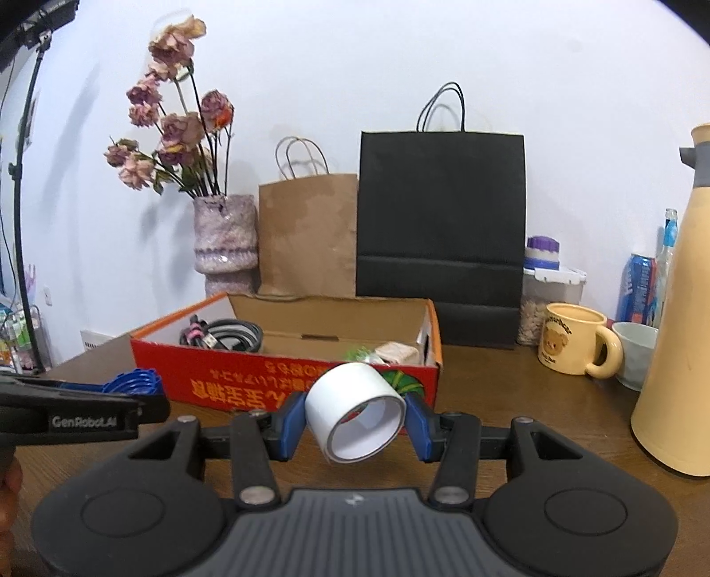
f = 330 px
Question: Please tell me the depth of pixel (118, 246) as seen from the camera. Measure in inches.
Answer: 31.4 inches

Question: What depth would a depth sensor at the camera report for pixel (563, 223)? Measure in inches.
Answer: 19.2 inches

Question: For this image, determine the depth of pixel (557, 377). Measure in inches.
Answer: 14.3 inches

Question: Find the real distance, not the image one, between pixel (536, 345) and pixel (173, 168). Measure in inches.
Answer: 30.2 inches

